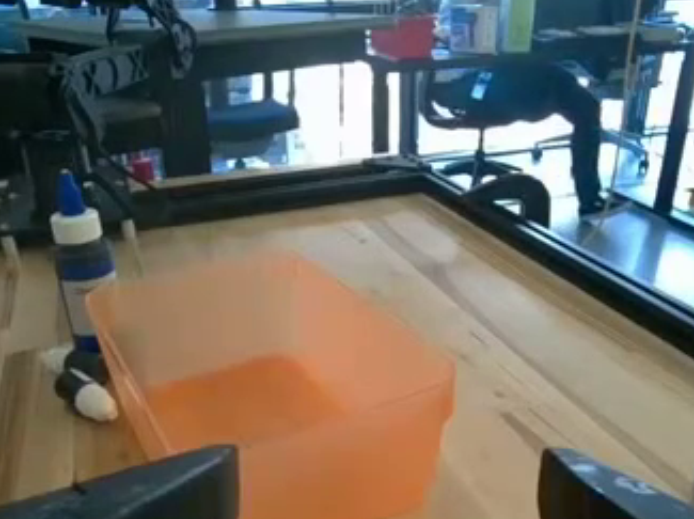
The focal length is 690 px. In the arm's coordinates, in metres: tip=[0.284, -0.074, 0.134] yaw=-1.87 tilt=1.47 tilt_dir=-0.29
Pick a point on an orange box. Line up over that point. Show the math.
Orange box: pixel (261, 362)
Where the gripper would land: below the picture
Gap right in the picture ≈ -0.063 m
Gap up in the picture ≈ 0.290 m
Picture right, in the arm's axes = (cos(yaw), sin(yaw)) = (cos(-1.87), sin(-1.87)) = (-0.295, -0.956)
Picture up, in the arm's axes = (-sin(yaw), cos(yaw)) = (0.956, -0.295)
Move = gap right · picture right + gap up · picture up = -0.063 · (-0.295, -0.956) + 0.290 · (0.956, -0.295) = (0.296, -0.025) m
Goal = tip + move = (0.284, -0.074) + (0.296, -0.025) = (0.580, -0.099) m
Distance to move = √(0.296² + (-0.025)²) = 0.297 m
Lined up already (within 0.02 m)? 0.297 ≥ 0.02, so no
